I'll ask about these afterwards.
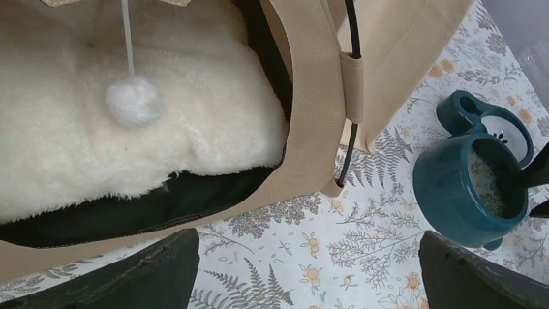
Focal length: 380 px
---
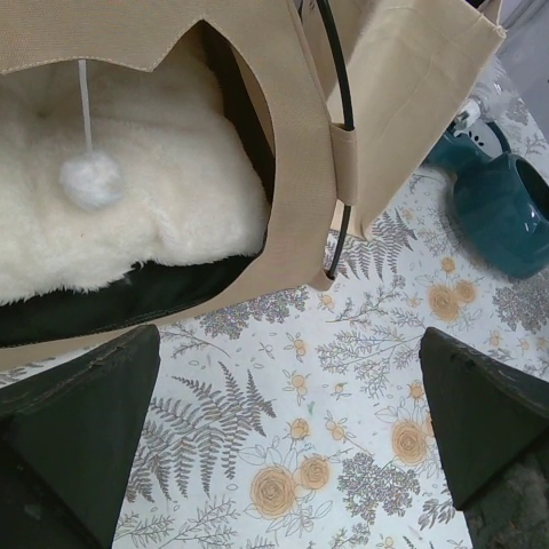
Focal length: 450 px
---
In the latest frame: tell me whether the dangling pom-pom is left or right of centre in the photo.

left

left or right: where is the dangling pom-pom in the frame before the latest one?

left

